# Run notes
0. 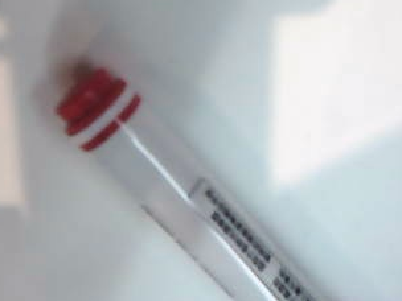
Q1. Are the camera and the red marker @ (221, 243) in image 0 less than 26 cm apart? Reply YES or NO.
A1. YES

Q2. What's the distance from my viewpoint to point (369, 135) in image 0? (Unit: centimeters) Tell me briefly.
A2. 13.7 cm or so.

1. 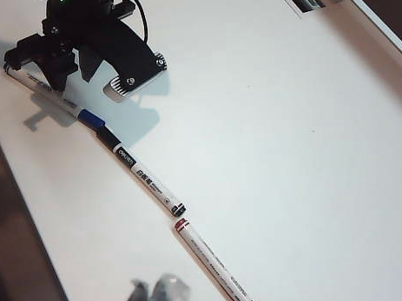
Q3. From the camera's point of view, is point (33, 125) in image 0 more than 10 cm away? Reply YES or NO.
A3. YES

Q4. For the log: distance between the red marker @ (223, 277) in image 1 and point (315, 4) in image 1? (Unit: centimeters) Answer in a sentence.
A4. I'd say 56.9 cm.

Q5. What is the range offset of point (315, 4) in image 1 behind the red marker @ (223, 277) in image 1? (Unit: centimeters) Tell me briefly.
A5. by 33.0 cm

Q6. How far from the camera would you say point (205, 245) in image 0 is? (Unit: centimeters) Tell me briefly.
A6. 12.6 cm.

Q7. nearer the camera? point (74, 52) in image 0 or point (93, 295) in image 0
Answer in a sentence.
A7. It's point (74, 52) in image 0.

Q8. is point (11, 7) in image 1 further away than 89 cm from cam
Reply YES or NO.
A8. NO

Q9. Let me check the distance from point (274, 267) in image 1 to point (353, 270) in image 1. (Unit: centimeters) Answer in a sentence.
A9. I'd say 10.6 cm.

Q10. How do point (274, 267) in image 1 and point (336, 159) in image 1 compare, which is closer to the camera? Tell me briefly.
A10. Point (274, 267) in image 1.

